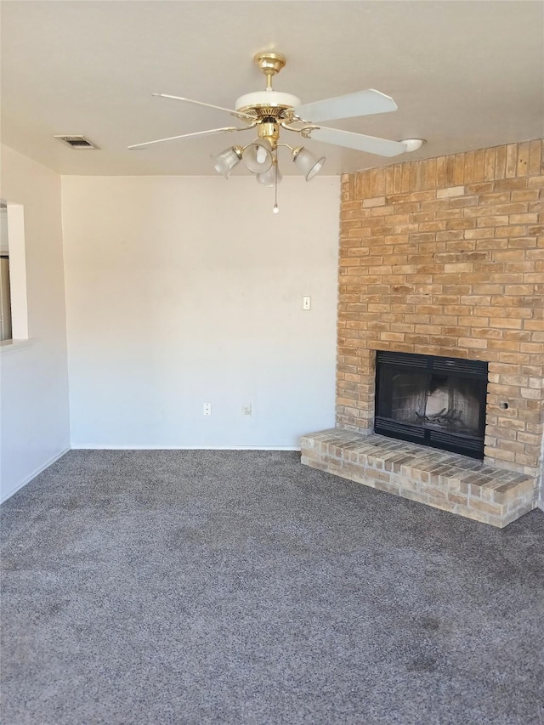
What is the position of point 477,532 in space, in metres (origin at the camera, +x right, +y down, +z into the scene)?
(1.17, 0.97, 2.87)

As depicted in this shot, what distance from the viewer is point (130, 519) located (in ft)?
9.92

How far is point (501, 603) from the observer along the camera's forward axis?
222cm

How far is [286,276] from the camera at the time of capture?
13.6 ft

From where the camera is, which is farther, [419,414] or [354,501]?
[419,414]

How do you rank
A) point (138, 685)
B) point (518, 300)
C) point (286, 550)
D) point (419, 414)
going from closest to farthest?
point (138, 685), point (286, 550), point (518, 300), point (419, 414)

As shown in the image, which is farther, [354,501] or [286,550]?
[354,501]

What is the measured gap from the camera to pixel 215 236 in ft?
13.6

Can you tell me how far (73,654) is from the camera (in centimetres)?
190

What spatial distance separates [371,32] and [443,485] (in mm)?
2473

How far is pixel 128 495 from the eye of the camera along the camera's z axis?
3.38 metres

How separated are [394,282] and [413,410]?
1001 millimetres

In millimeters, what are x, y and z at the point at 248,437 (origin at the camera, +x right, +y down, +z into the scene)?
(-201, 644, 4340)

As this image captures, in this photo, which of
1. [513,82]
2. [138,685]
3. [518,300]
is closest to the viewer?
[138,685]

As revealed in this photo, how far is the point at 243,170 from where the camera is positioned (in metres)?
3.81

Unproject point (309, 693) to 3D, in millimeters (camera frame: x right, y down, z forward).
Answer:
(129, 1124, 1715)

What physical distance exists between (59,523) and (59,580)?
0.66 metres

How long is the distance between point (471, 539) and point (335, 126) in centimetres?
240

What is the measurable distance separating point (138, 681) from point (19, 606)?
0.75m

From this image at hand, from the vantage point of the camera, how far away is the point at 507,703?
1.67m

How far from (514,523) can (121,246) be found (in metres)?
3.50

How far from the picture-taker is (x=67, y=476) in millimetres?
3732
